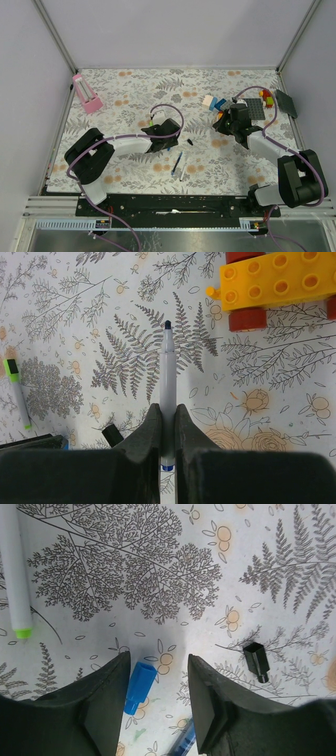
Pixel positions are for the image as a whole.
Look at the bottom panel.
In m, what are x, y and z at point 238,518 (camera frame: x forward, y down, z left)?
(0.158, -0.077, -0.049)

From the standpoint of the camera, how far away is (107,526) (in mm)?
131

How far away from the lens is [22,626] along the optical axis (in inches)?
4.66

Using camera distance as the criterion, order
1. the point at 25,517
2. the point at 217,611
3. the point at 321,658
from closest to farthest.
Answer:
the point at 25,517 < the point at 217,611 < the point at 321,658

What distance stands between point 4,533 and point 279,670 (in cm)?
22.3

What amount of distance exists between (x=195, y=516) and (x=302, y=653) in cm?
15.7

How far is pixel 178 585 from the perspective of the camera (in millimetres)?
153

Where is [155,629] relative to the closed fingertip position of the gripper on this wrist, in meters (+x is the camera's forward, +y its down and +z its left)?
(0.006, -0.021, 0.001)

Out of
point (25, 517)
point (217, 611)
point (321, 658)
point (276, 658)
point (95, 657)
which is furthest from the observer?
point (321, 658)

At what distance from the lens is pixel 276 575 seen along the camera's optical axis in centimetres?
18.1

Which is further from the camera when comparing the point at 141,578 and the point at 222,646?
the point at 222,646

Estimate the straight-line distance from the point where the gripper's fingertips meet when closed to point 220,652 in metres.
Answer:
0.056

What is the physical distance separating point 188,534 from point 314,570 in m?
0.120

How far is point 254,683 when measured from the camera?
198 mm

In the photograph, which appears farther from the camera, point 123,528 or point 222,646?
point 222,646

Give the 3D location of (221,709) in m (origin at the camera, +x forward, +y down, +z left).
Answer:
(0.065, 0.023, -0.015)

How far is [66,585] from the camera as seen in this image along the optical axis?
0.130 m

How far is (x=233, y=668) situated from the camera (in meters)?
0.187

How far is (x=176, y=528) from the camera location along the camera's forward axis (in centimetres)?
14.5

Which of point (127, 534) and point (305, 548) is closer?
point (127, 534)

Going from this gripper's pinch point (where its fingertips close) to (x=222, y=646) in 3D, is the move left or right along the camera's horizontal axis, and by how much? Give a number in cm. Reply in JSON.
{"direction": "right", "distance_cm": 5.0}

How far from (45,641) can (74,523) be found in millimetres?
70

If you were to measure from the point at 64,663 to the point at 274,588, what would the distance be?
166mm

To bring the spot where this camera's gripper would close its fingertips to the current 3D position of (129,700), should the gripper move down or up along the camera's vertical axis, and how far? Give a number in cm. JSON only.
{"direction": "down", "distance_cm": 2.6}

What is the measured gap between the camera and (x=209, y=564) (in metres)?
0.158

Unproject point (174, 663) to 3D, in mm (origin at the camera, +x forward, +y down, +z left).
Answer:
(166, 25, -5)

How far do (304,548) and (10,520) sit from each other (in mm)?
203
